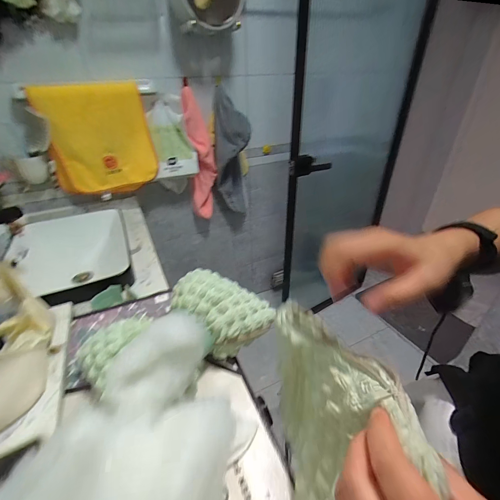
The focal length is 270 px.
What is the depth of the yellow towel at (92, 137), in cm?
97.0
